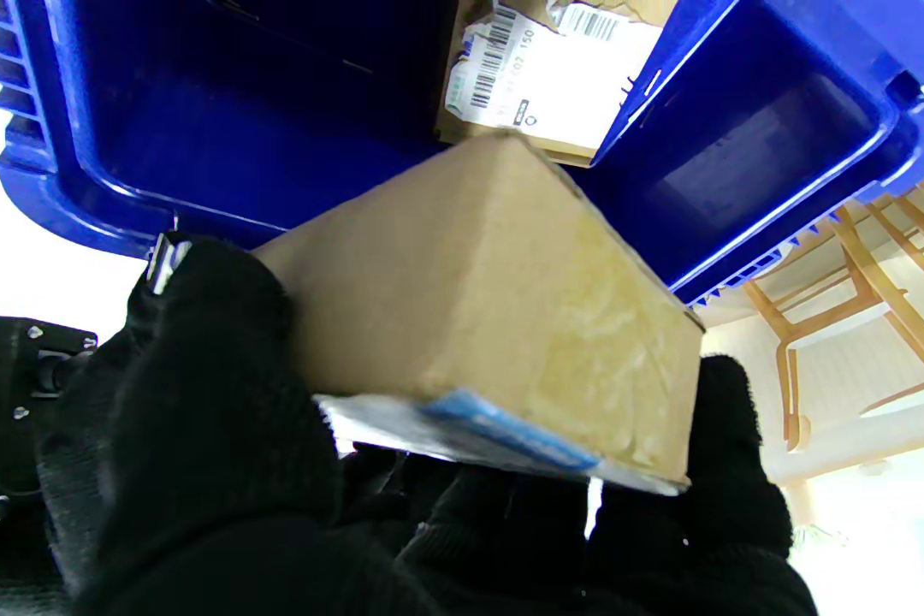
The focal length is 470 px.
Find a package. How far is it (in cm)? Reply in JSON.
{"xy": [548, 56], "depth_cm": 23.8}
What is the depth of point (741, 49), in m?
0.25
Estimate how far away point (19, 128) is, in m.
0.14
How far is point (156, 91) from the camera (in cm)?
19.3
